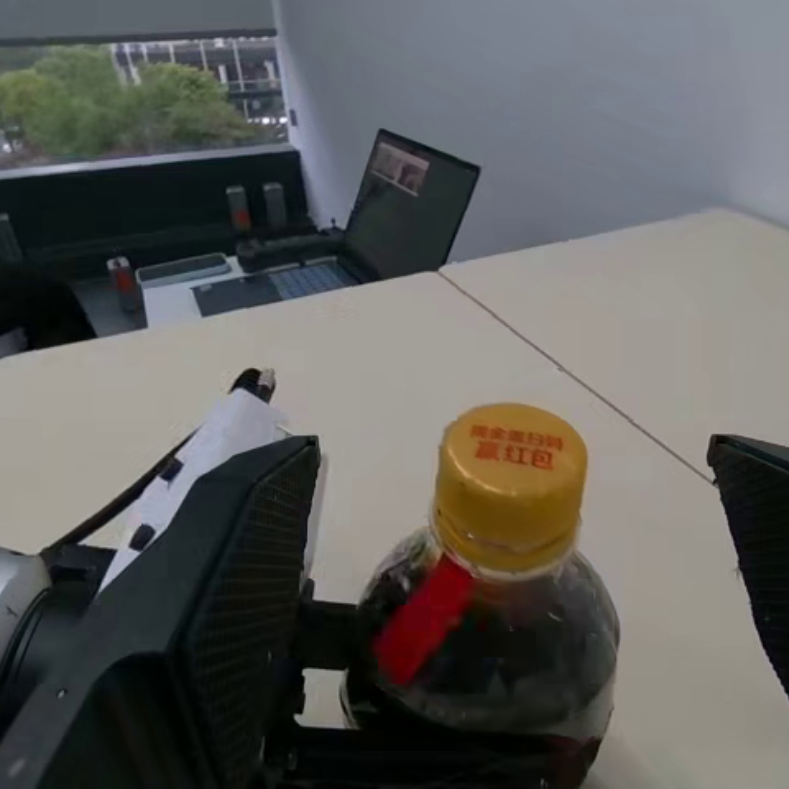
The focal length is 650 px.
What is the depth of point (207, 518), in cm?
7.2
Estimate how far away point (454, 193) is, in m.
0.847
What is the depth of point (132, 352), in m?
0.516
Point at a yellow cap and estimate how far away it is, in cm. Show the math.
Position in the image: (510, 462)
Edges: (498, 577), (519, 404)
Apparent size = √((519 − 498)² + (577 − 404)²) = 174 px
True size ≈ 3.1 cm
Depth = focal length × true size ÷ apparent size = 650 × 3.1 ÷ 174 = 11.6 cm
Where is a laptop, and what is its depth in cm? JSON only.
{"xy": [408, 206], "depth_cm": 91.3}
